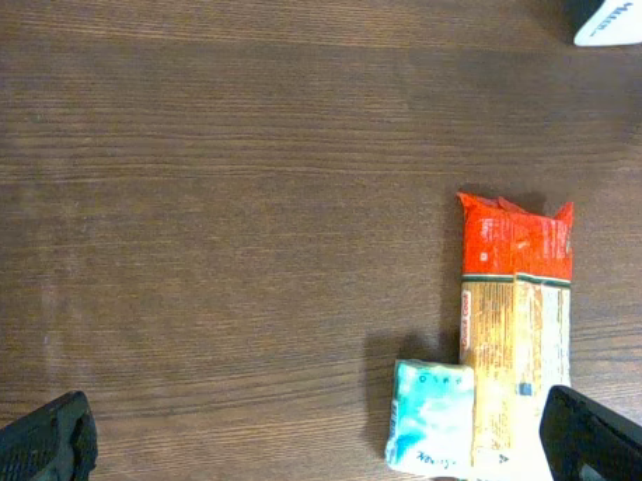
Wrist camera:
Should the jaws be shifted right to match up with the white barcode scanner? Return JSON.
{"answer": true}
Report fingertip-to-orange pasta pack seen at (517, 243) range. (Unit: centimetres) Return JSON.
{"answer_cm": 28.2}
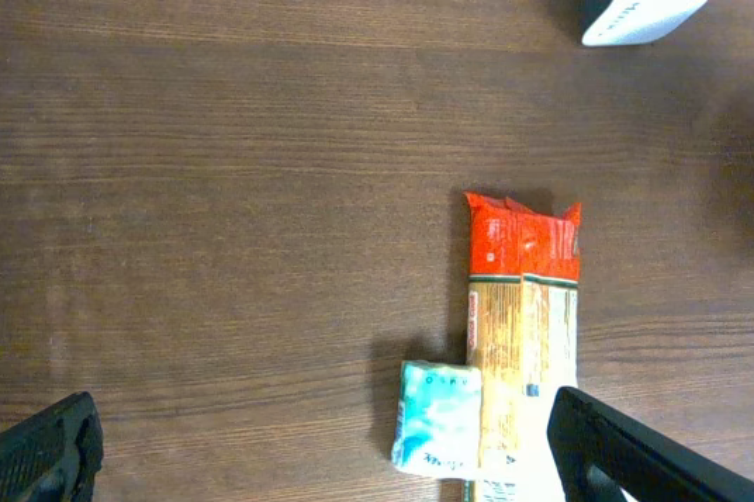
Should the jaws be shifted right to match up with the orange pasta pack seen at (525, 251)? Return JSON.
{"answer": true}
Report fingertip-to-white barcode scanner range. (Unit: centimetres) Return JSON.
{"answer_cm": 43.3}
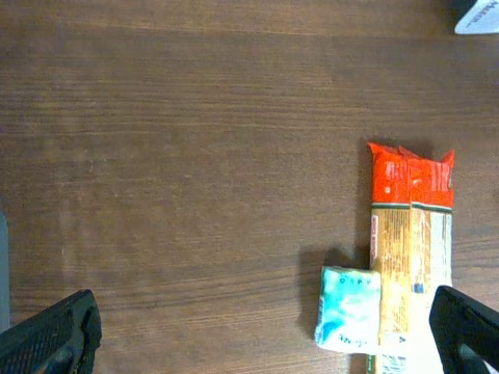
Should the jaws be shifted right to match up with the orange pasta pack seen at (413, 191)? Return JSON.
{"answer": true}
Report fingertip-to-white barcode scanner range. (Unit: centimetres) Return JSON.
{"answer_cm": 43.3}
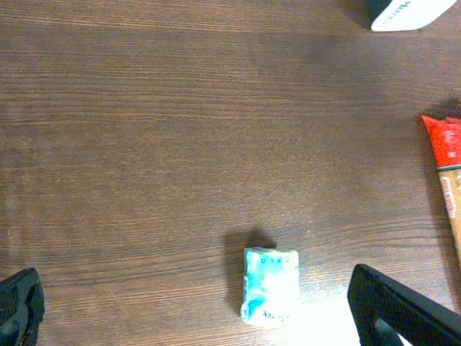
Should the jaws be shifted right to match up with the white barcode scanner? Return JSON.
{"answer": true}
